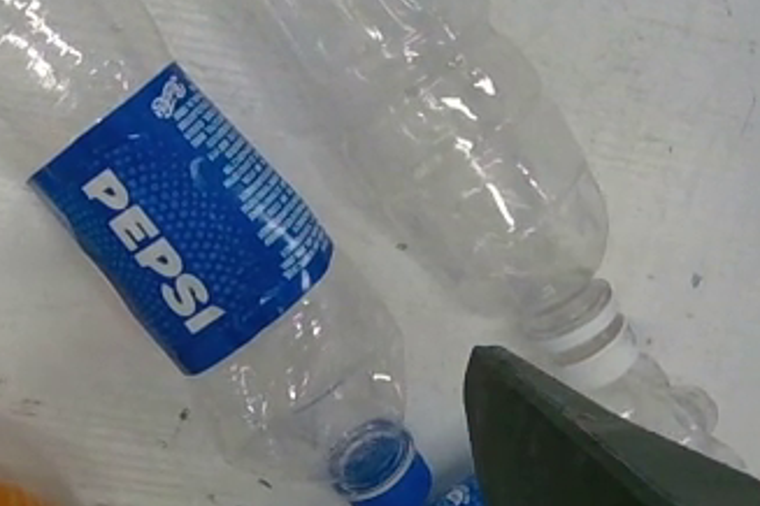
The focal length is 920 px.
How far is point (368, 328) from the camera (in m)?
0.305
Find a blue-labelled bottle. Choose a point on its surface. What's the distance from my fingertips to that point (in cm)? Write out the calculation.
Where the fingertips would meet: pixel (220, 361), depth ≈ 14.9 cm
Blue-labelled bottle: pixel (26, 31), depth ≈ 24.2 cm
Forward = object depth - fingertip depth = 24.2 - 14.9 = 9.3 cm
Right of the fingertips ≈ -5.4 cm
Down from the fingertips ≈ -7.7 cm
Total distance = √(forward² + right² + down²) = √(9.3² + (-5.4)² + (-7.7)²) = 13.2 cm
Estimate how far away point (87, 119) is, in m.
0.250
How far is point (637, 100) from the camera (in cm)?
34.5
